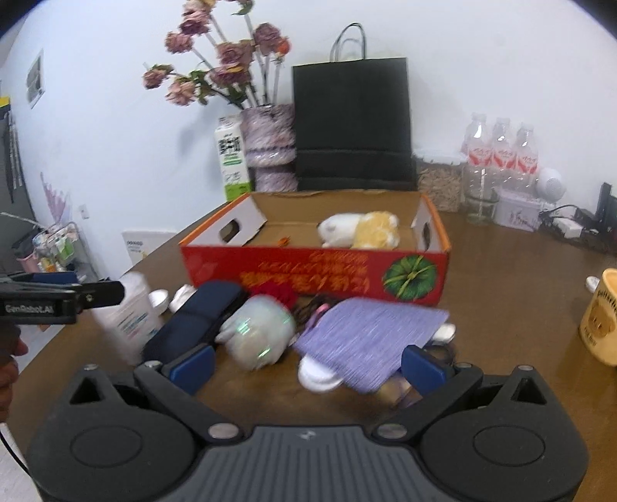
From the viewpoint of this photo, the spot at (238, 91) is 0.56 m away.
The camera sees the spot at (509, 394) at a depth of 0.06 m.
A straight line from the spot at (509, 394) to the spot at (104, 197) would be 1.54 m long.
